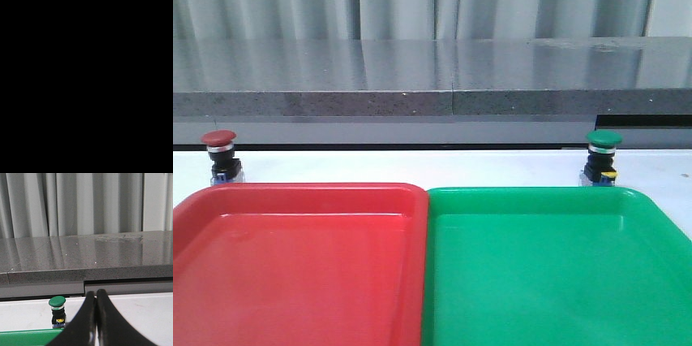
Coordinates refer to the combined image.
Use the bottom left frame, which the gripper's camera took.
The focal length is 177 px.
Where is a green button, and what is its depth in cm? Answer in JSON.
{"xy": [57, 310], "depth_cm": 39.7}
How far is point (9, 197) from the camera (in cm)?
106.6
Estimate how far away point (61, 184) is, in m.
1.029
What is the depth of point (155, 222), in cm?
112.1
